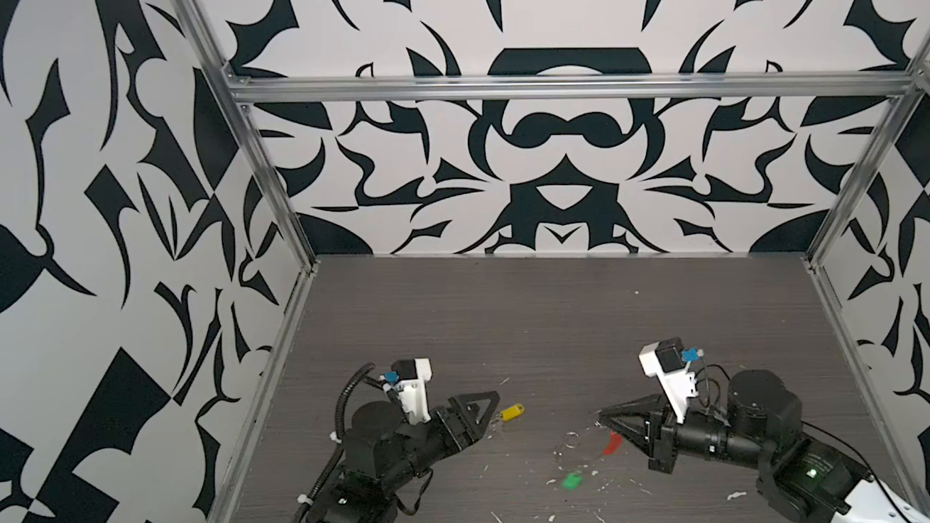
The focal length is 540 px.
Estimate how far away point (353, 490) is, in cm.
64.2
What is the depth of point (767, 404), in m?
0.537
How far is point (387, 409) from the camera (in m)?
0.633
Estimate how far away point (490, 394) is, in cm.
76.0
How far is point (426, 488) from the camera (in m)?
0.714
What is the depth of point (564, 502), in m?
0.877
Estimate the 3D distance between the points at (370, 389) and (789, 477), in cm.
51.2
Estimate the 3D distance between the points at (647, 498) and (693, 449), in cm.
30.8
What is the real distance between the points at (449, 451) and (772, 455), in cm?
39.7
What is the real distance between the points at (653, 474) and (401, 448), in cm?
45.8
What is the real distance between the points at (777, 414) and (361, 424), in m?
0.446
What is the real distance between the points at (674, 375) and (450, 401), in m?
0.296
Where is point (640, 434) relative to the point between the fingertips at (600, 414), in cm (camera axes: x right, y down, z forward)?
4.8, 2.3, -1.2
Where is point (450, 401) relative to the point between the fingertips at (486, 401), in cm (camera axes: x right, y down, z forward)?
-4.0, -1.3, -7.8
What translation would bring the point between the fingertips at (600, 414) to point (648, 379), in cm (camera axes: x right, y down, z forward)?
4.8, -5.3, -6.2
